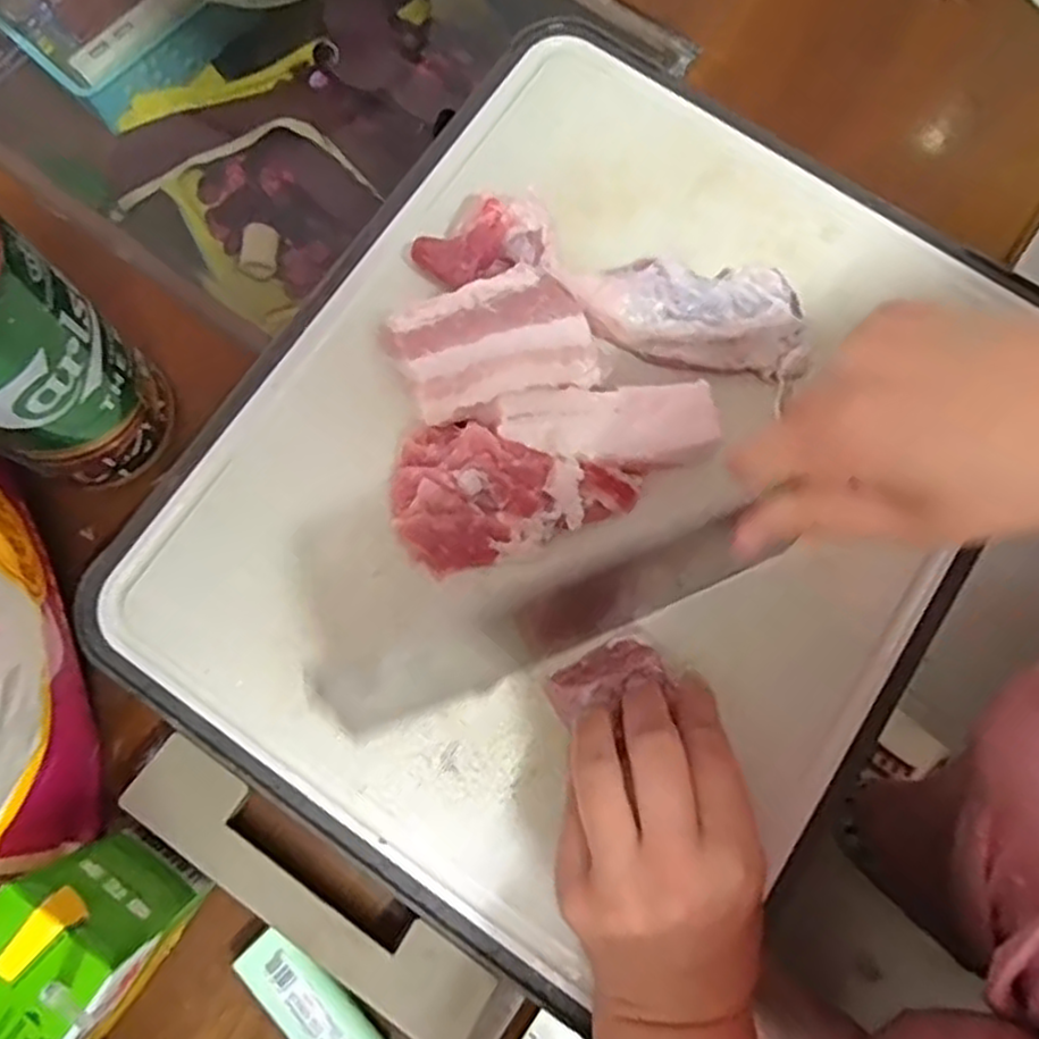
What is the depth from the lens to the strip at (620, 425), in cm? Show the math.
Opposite edges: (496, 432), (719, 418)
True span across the line of sight ≈ 9.0 cm
Span in pixels = sqrt((719 - 496)^2 + (432 - 418)^2) = 223 px
Focal length ≈ 810 px
Distance from the camera = focal length * true span / span in pixels = 810 * 9.0 / 223 = 32.7 cm
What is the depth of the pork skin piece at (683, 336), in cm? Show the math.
Opposite edges: (559, 273), (806, 355)
True span across the line of sight ≈ 11.4 cm
Span in pixels = sqrt((806 - 559)^2 + (355 - 273)^2) = 260 px
Distance from the camera = focal length * true span / span in pixels = 810 * 11.4 / 260 = 35.5 cm
